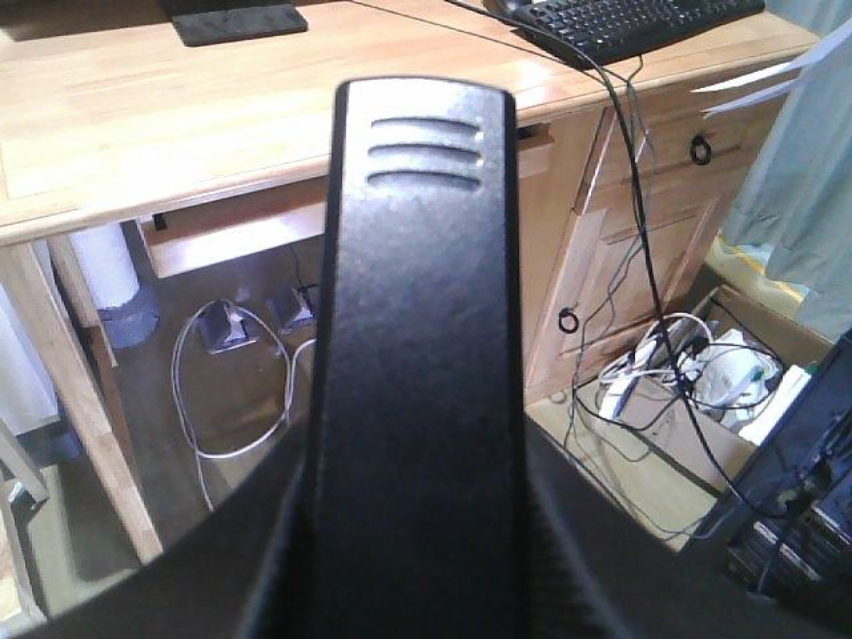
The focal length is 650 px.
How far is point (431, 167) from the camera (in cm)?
10.7
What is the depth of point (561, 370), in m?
1.35
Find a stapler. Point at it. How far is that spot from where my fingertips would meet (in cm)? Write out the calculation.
Where the fingertips would meet: at (411, 454), depth ≈ 12.0 cm
Stapler: at (418, 306), depth ≈ 10.0 cm
Forward = object depth - fingertip depth = 10.0 - 12.0 = -2.0 cm
Right of the fingertips ≈ 0.1 cm
Down from the fingertips ≈ -2.8 cm
Distance = √(forward² + right² + down²) = √((-2.0)² + 0.1² + (-2.8)²) = 3.4 cm
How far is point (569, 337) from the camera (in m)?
1.28
